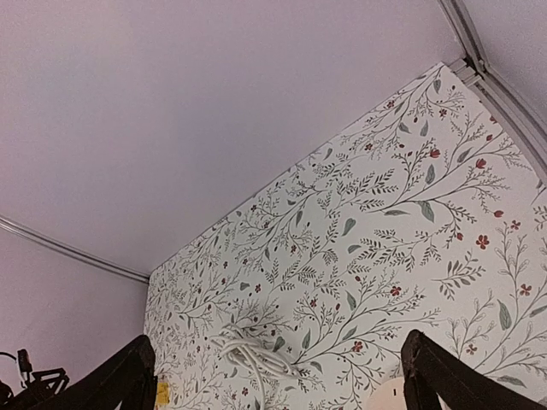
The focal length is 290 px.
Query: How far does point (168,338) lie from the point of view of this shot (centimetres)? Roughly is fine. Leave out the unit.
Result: 73
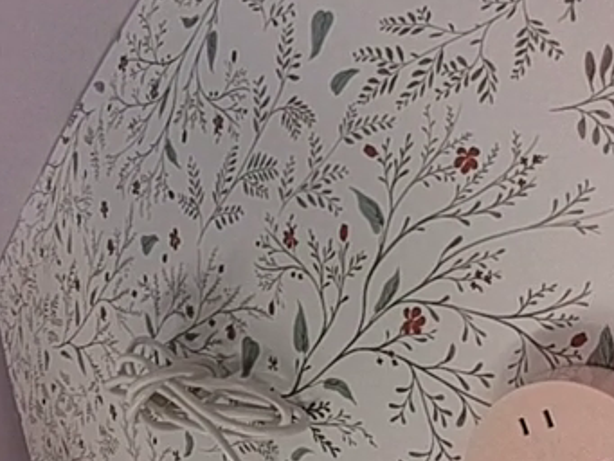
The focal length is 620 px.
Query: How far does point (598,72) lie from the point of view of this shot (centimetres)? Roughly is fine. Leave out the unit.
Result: 24
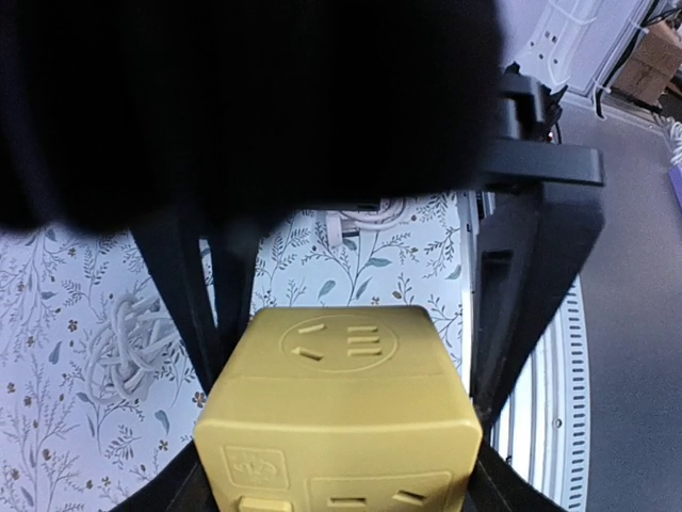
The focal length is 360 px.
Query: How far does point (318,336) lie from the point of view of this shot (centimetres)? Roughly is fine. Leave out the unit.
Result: 10
